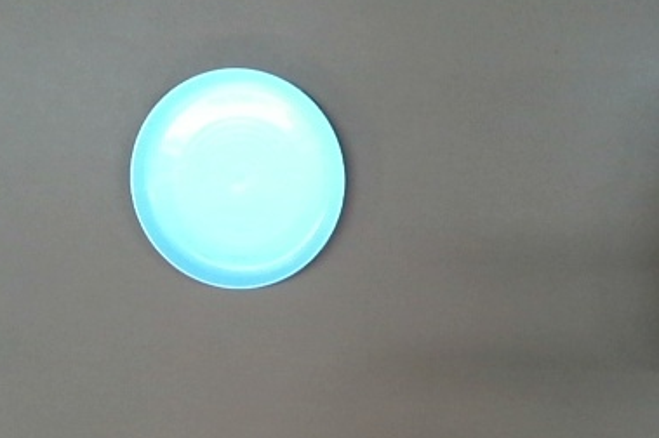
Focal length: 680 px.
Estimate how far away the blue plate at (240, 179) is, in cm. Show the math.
Real span ≈ 18.5 cm
Opposite edges: (237, 68), (237, 289)
Span in the image = 289 − 68 = 221 px
Depth = focal length × real span / span in the image = 680 × 18.5 / 221 = 56.9 cm
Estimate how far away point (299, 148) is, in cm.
57.3
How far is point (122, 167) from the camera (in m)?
0.596
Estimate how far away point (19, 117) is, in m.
0.592
